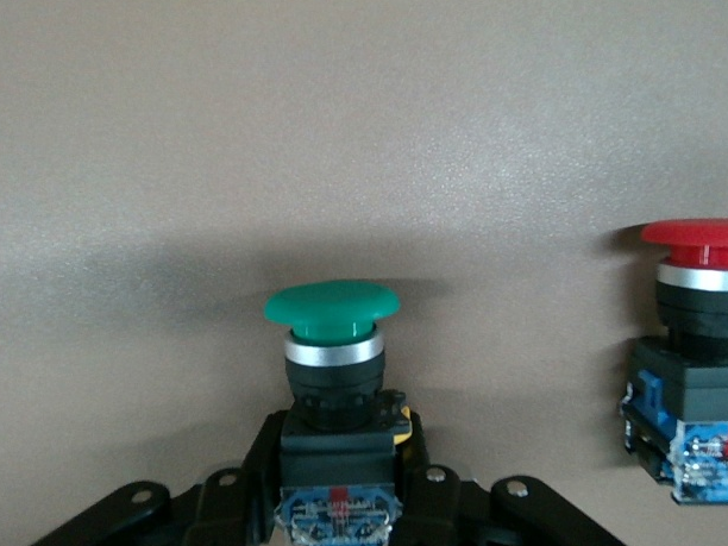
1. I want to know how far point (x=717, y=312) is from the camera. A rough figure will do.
That's 12 cm.
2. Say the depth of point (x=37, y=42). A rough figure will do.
That's 15 cm.
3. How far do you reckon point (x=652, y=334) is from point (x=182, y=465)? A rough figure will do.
Approximately 16 cm.
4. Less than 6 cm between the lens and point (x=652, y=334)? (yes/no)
No
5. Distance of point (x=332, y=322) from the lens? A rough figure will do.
Its depth is about 13 cm.
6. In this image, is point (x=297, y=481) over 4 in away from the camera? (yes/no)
Yes
